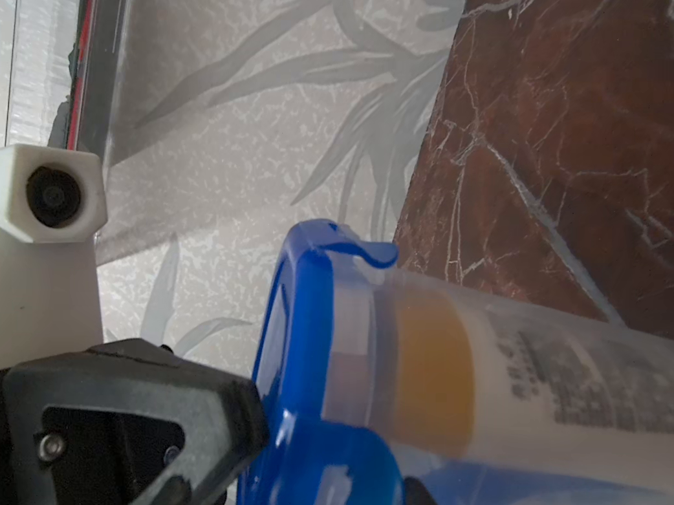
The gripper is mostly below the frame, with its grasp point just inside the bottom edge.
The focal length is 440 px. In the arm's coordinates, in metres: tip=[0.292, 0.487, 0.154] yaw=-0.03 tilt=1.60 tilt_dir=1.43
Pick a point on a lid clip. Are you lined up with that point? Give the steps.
Lid clip: at (345, 479)
Going straight down, the gripper lands at: (309, 497)
Error right in the image ≈ 0.006 m
Error up in the image ≈ 0.001 m
Image right, in the arm's axes = (cos(yaw), sin(yaw)) = (cos(-0.03), sin(-0.03)) = (1.000, -0.030)
Image up, in the arm's axes = (-sin(yaw), cos(yaw)) = (0.030, 1.000)
Move = error right * image right + error up * image up = 0.006 * (1.000, -0.030) + 0.001 * (0.030, 1.000) = (0.006, 0.001) m
Target = tip + move = (0.292, 0.487) + (0.006, 0.001) = (0.298, 0.488) m
Length of the move = sqrt(0.006^2 + 0.001^2) = 0.006 m
Lined up (within 0.02 m)? 0.006 < 0.02, so yes
